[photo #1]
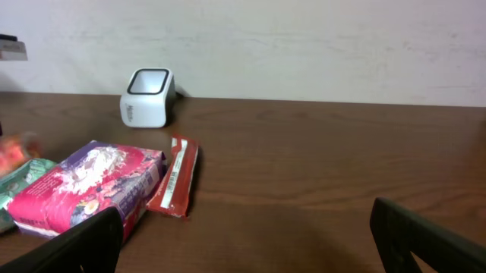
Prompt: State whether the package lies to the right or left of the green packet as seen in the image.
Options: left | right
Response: right

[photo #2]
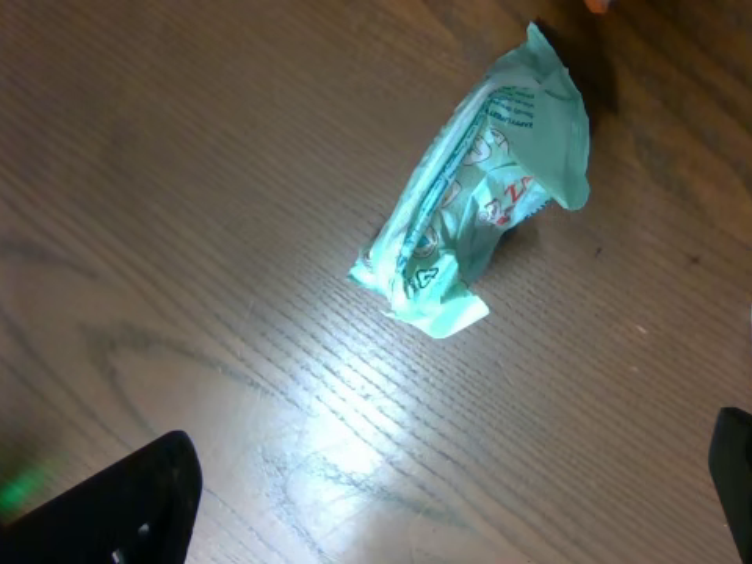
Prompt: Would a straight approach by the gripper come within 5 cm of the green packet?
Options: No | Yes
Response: Yes

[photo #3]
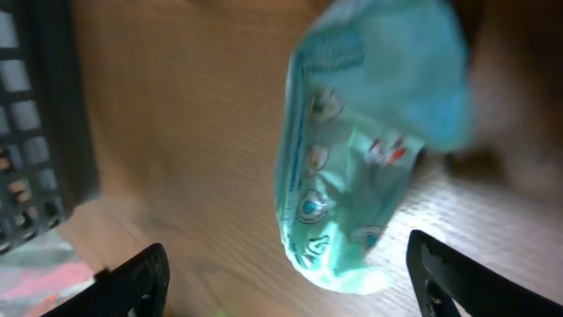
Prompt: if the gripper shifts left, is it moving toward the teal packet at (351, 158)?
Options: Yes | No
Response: No

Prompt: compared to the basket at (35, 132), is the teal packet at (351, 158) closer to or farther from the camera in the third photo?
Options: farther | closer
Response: closer

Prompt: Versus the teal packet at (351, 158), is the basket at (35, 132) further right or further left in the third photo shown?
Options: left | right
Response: left

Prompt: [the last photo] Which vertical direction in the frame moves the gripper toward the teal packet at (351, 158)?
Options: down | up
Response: up

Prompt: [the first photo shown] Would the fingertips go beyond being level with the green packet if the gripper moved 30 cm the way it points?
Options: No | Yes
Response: Yes

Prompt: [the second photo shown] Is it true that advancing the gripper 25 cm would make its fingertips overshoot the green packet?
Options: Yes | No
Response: Yes

